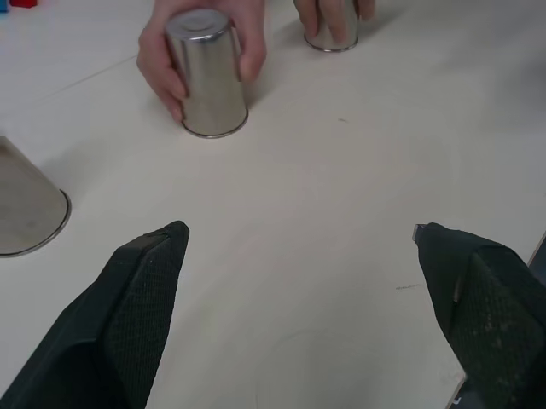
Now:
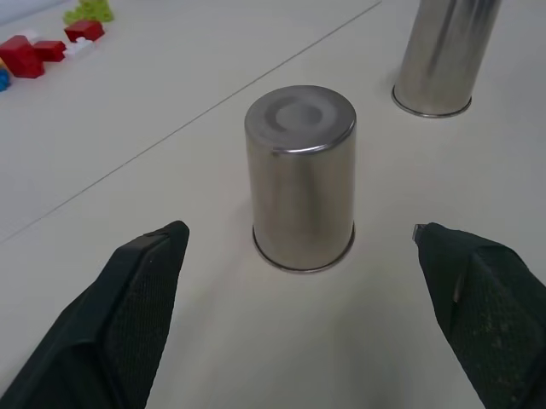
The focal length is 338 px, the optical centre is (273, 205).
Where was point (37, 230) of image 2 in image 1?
[35, 102]
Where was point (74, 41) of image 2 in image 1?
out of view
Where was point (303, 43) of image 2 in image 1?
out of view
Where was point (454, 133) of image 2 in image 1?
[341, 58]
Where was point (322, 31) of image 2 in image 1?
out of view
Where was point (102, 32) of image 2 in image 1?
out of view
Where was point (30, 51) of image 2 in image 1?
out of view
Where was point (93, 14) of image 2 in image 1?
out of view
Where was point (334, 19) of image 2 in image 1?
out of view
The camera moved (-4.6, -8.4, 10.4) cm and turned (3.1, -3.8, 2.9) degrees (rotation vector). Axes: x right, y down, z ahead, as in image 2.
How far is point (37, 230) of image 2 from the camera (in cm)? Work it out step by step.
Match in image 1: (35, 102)
Lens distortion: small
Corrected for the turn = (35, 102) rotated by (-3.1, 3.8, -2.9) degrees = (66, 136)
Shift in y = 136 - 230 = -94 px
Pixels from centre = 136 - 205 = -69 px
Depth = (focal length * move down - pixels from centre * move ahead) / shift = (338 * (-8.4) - (-69) * 10.4) / (-94) = (-2839.2 - (-717.6)) / (-94) = -2121.6 / (-94) = 22.6 cm
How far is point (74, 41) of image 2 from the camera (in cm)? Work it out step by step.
Match in image 1: out of view, so can't triangulate
Depth by eye ~ 39.5 cm
